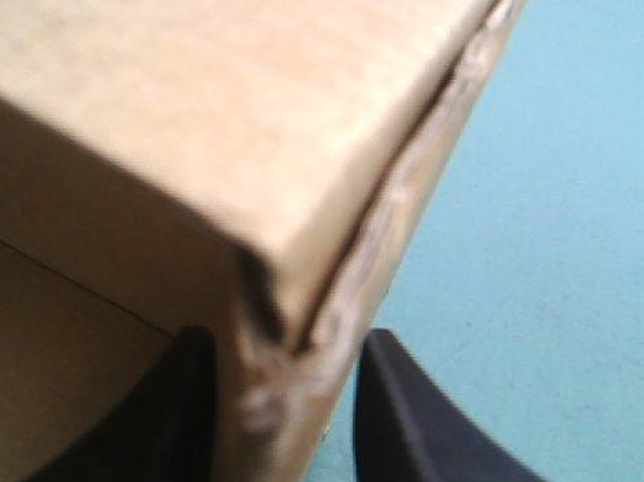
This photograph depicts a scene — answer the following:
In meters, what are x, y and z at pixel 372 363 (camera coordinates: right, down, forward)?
(0.008, 0.019, 0.106)

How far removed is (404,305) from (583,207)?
10.9cm

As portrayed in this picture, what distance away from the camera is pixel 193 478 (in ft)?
0.321

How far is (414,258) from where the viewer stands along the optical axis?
28.8cm

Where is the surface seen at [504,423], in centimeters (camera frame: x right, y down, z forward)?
(6.7, 6.7, 25.4)

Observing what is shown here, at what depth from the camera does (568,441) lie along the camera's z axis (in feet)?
0.835

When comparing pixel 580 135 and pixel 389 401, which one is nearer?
pixel 389 401

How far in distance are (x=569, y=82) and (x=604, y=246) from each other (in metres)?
0.111

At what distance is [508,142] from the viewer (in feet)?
1.110

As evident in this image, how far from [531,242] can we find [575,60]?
0.467 ft

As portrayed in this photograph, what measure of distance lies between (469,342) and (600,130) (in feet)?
0.512

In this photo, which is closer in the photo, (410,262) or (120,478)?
(120,478)

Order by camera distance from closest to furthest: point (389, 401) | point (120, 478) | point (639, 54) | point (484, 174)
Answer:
1. point (120, 478)
2. point (389, 401)
3. point (484, 174)
4. point (639, 54)

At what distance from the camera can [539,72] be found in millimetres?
374

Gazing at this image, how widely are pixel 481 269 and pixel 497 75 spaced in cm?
13.1

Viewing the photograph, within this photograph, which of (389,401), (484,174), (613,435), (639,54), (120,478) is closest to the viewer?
(120,478)

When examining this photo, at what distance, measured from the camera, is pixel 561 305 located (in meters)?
0.288

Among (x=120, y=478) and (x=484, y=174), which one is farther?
(x=484, y=174)

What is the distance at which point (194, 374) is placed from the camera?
0.323 ft

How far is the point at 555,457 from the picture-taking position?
25.0 centimetres

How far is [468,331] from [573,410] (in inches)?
1.83

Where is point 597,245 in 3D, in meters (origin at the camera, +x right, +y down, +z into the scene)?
(0.124, 0.001, 0.310)

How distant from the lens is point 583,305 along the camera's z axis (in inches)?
11.41
